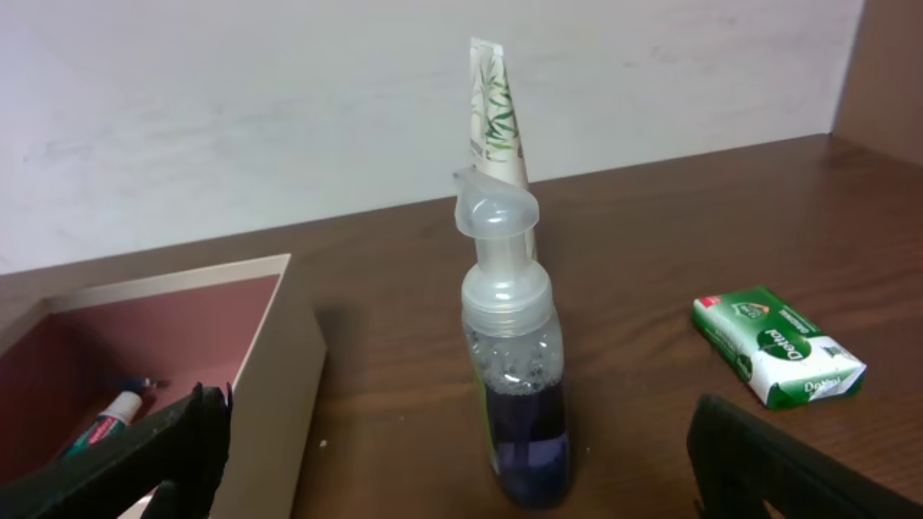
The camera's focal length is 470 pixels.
The horizontal direction the bottle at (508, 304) must move in the image to reach the box at (212, 325) is left.
Compared with the green packet, the jaws are further to the left in the image.
Pushing the bottle to the box at (212, 325) moves it, in depth from the camera, farther
